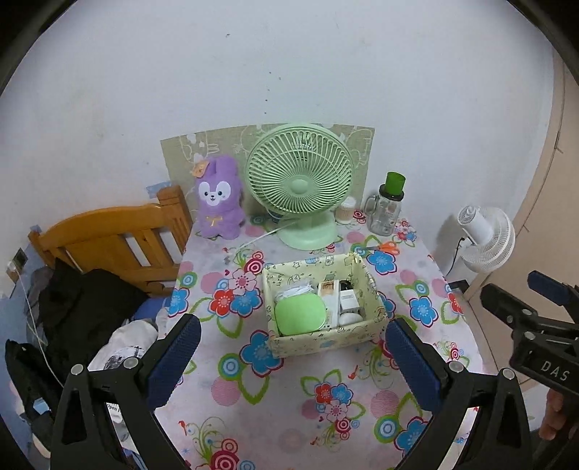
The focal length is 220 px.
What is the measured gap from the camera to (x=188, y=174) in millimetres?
566

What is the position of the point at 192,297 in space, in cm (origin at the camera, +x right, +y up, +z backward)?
(-23.3, -10.5, -47.9)

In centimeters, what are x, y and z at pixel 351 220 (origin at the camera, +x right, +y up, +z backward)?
(18.3, 9.8, -66.4)

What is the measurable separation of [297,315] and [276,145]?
0.995 feet

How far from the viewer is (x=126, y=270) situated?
753 millimetres

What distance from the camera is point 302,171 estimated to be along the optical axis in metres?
0.380

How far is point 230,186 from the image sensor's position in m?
0.542

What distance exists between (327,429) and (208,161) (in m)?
0.661

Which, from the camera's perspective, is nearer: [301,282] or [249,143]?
[301,282]

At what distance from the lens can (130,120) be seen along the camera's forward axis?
0.406 m

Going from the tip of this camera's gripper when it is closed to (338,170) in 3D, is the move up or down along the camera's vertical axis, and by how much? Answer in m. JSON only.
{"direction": "up", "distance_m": 0.187}

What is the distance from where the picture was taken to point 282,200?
17.30 inches

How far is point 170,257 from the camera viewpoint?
0.762 meters

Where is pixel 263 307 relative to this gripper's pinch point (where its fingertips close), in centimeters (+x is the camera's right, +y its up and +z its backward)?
(-6.0, -8.3, -33.4)

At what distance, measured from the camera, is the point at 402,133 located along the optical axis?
537 millimetres

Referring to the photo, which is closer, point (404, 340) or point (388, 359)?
point (404, 340)

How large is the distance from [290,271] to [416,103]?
0.597 meters

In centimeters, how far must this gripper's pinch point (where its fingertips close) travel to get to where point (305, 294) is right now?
27.8

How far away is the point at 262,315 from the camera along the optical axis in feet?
1.476

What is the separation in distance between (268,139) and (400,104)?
425mm

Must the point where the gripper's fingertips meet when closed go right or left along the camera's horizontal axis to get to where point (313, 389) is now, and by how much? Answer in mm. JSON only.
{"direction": "right", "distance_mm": 39}

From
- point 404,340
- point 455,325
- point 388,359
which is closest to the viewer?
point 404,340

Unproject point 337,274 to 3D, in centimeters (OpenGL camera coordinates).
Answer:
(9.7, -4.6, -46.2)

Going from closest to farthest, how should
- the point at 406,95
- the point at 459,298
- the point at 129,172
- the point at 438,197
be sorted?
the point at 406,95 → the point at 129,172 → the point at 438,197 → the point at 459,298

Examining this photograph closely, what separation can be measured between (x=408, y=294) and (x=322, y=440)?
0.376 meters

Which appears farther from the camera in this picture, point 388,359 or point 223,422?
point 388,359

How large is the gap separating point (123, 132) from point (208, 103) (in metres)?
0.269
